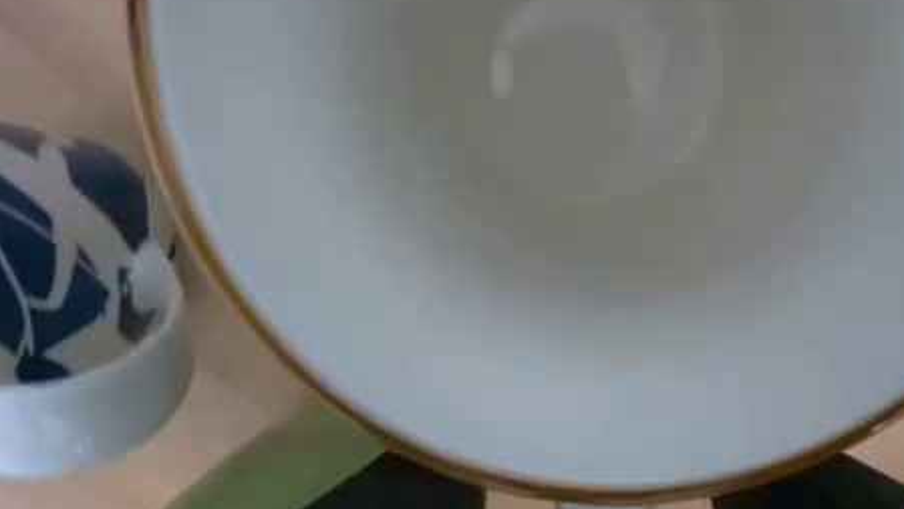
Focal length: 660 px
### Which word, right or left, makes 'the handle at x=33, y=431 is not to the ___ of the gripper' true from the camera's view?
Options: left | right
right

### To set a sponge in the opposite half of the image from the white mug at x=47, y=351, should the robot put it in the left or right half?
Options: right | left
right

